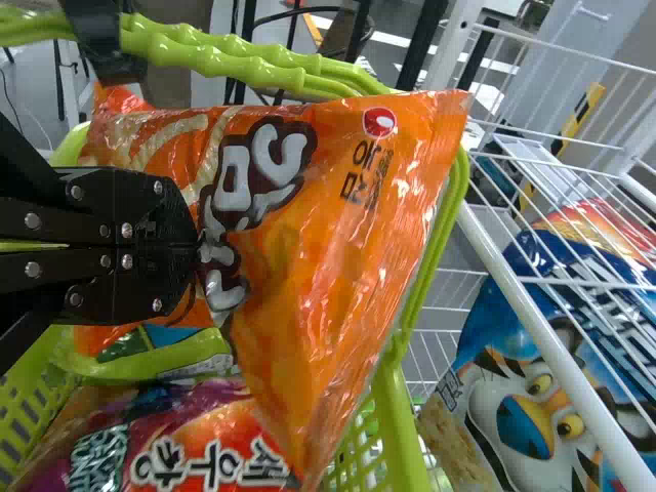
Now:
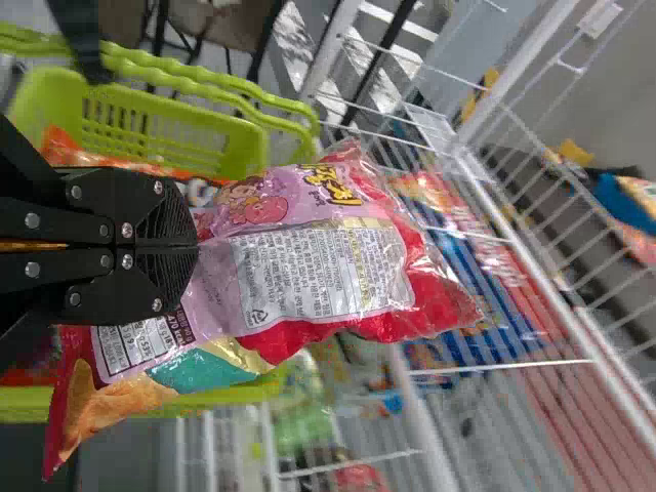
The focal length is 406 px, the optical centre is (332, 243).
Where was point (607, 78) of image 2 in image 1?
out of view
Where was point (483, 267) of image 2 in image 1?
out of view
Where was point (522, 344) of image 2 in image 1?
out of view
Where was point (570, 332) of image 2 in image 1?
out of view
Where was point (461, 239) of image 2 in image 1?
out of view
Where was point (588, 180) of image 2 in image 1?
out of view
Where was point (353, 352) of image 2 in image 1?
[512, 474]
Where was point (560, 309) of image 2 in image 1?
out of view
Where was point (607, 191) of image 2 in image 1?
out of view
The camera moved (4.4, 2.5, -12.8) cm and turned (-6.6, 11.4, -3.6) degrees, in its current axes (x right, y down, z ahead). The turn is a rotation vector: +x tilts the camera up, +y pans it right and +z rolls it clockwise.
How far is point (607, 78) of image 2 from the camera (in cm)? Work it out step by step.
In image 1: out of view, so can't triangulate
Depth ~ 145.5 cm
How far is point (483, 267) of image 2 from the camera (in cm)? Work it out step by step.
In image 1: out of view, so can't triangulate
Depth ~ 47.6 cm
